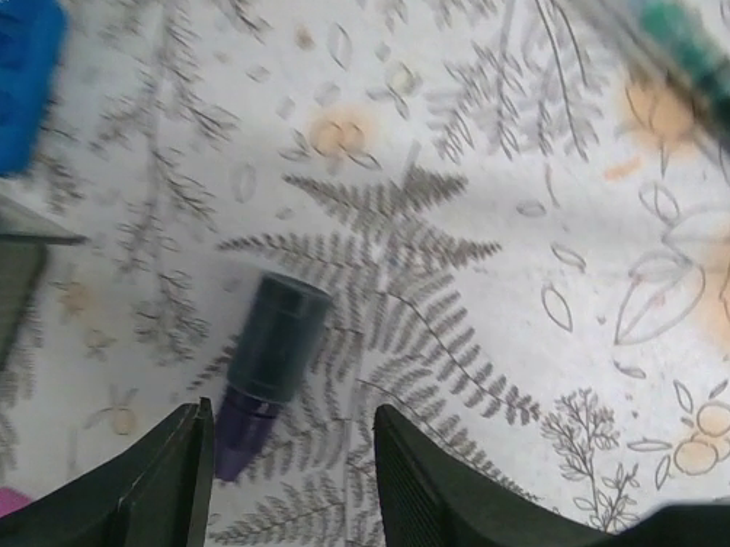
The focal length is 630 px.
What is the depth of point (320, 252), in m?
0.175
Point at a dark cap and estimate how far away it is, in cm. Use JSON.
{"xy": [281, 333], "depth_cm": 14.7}
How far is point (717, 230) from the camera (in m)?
0.149
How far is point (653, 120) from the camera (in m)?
0.151
